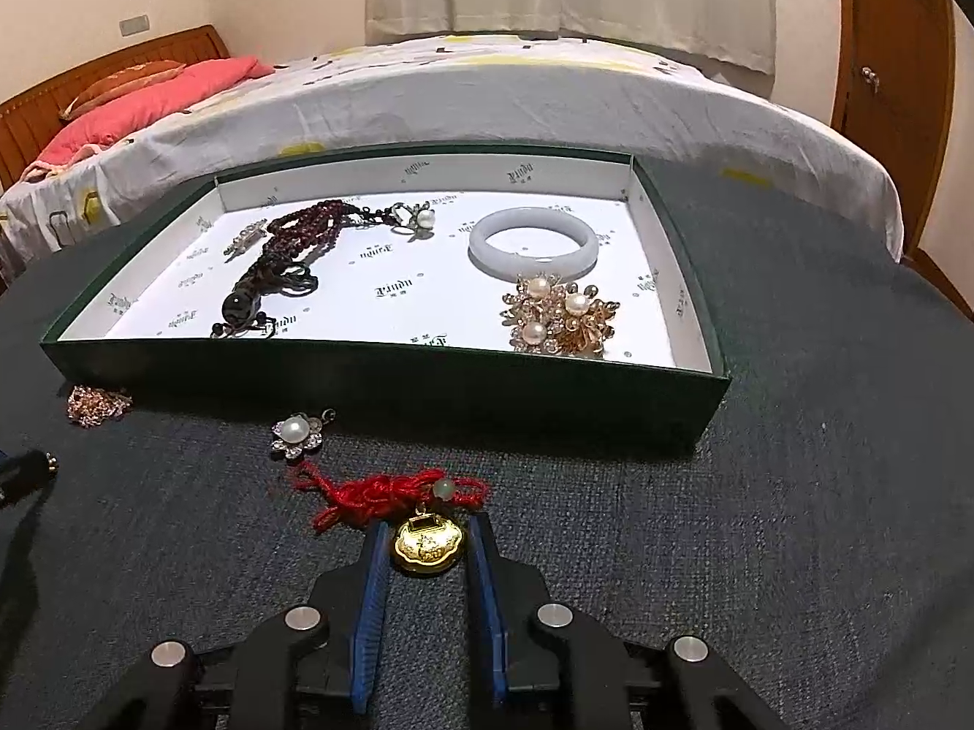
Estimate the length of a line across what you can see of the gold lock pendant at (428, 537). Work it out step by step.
Actual size ≈ 1.8 cm
Opposite edges: (424, 574), (431, 512)
Size in pixels = √((431 − 424)² + (574 − 512)²) = 62 px
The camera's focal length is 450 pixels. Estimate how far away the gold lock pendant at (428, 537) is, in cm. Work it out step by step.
Distance = focal length × actual size / size in pixels = 450 × 1.8 / 62 = 13.1 cm
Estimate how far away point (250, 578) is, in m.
0.126
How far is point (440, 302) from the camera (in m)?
0.199
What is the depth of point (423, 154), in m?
0.268
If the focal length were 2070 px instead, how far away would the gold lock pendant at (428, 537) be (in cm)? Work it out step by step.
Distance = focal length × actual size / size in pixels = 2070 × 1.8 / 62 = 60.1 cm
